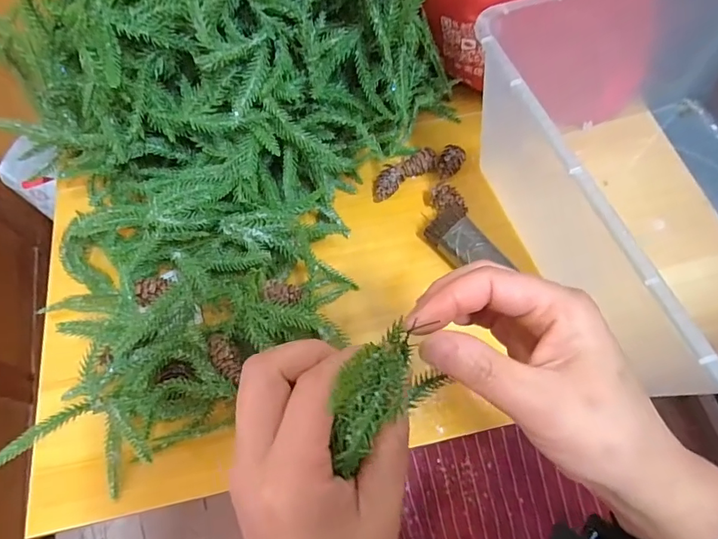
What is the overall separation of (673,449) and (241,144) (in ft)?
1.056

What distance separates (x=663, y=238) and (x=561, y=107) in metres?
0.152

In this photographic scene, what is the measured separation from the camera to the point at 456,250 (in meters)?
0.385

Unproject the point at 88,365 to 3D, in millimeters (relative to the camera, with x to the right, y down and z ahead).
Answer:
(-185, 66, 317)

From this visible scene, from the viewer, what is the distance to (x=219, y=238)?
37.2 centimetres

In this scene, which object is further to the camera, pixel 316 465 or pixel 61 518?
pixel 61 518

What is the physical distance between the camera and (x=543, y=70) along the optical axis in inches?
16.29

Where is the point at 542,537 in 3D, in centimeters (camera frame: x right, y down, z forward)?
(14.0, 20.4, 35.3)

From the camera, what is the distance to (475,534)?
369 millimetres

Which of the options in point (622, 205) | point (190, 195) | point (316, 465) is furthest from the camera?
point (622, 205)

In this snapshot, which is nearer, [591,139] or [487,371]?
[487,371]

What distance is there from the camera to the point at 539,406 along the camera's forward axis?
176 millimetres

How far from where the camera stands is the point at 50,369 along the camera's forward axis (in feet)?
1.231

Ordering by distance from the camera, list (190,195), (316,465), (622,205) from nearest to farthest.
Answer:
1. (316,465)
2. (190,195)
3. (622,205)

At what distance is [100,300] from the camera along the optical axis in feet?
1.294

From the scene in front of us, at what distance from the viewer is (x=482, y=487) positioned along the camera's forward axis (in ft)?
1.247

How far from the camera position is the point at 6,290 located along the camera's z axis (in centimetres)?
73.1

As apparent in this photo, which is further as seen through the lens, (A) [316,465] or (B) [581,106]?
(B) [581,106]

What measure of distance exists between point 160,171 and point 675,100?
508 millimetres

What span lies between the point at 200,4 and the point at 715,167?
1.561ft

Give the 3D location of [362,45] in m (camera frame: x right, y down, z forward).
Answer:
(0.003, -0.177, 0.367)

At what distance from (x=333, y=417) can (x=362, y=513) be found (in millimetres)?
38

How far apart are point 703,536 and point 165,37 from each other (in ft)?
1.329
